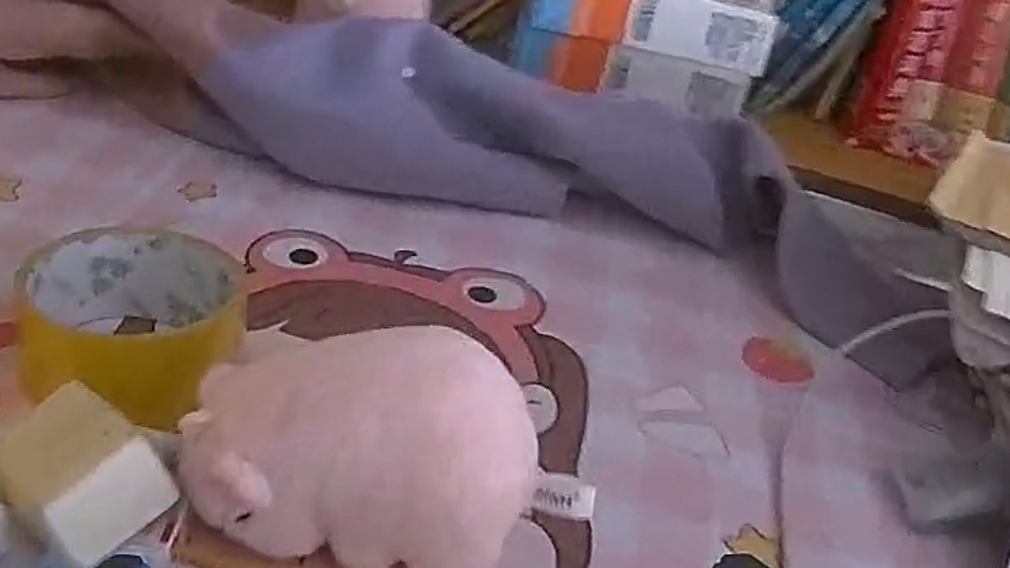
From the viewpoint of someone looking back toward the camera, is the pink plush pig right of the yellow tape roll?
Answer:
No.
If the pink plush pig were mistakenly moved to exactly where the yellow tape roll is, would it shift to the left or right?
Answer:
Left.
